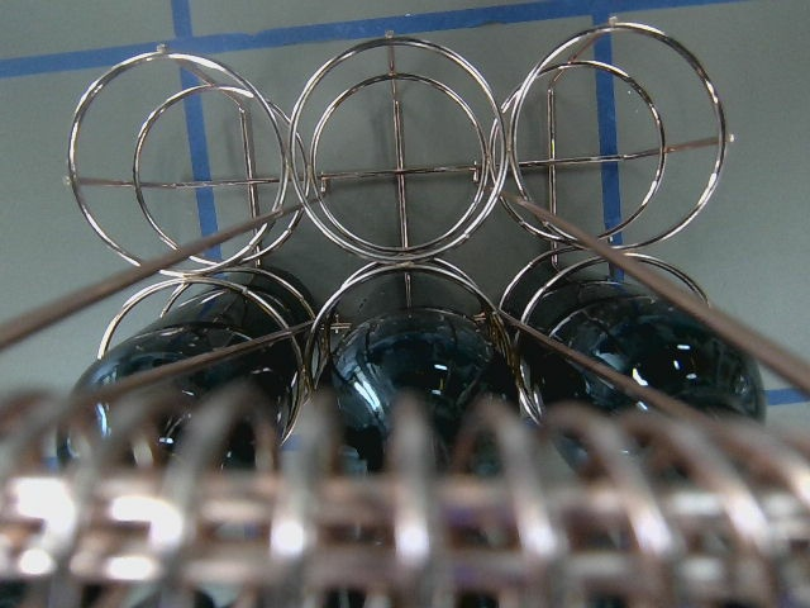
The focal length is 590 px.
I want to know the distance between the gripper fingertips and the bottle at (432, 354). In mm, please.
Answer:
Around 52 millimeters to the bottle at (432, 354).
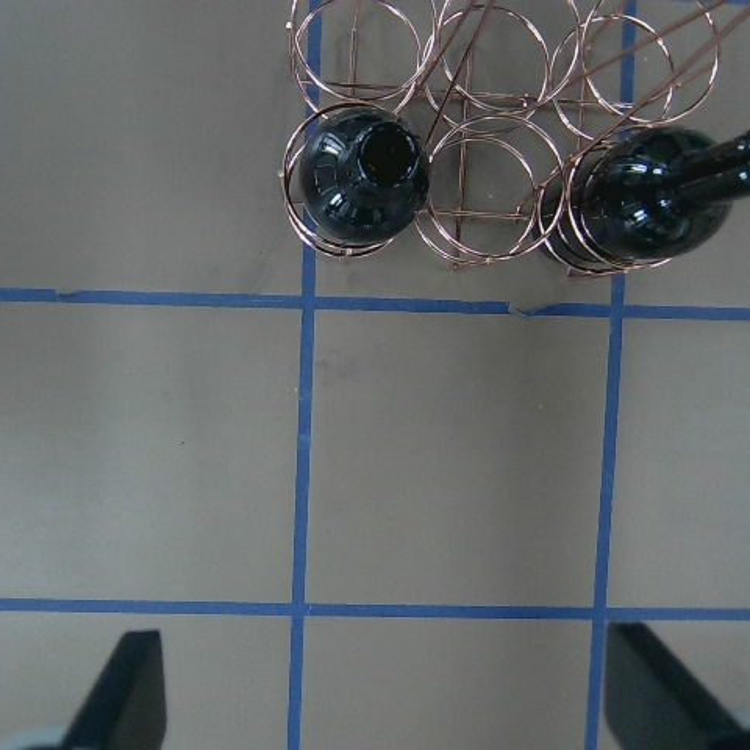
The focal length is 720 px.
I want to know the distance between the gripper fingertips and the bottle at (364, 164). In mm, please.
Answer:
Around 196 millimeters to the bottle at (364, 164).
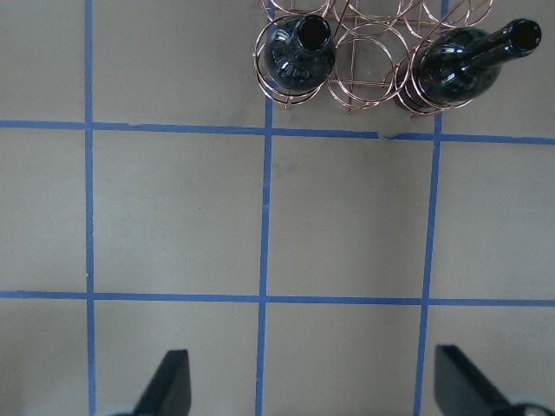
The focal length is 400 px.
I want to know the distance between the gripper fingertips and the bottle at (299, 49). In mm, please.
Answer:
Around 234 millimeters to the bottle at (299, 49).
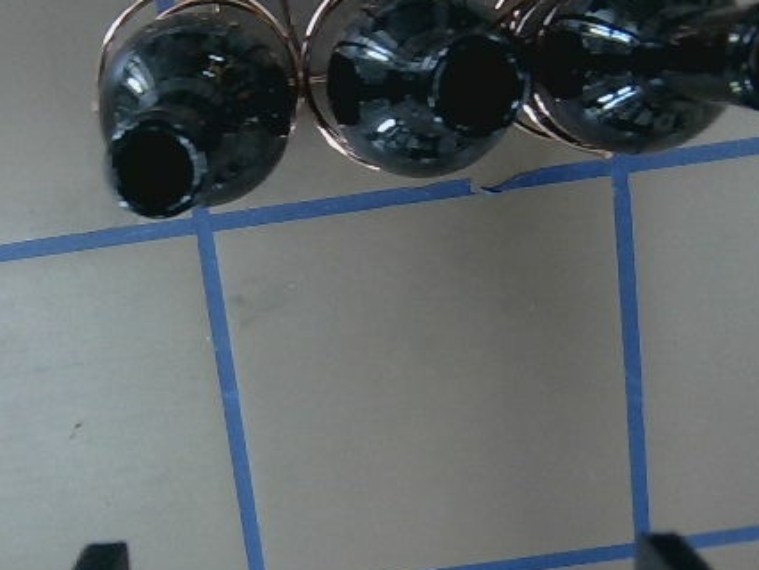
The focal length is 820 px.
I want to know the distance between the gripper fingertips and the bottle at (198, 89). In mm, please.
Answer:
Around 141 millimeters to the bottle at (198, 89).
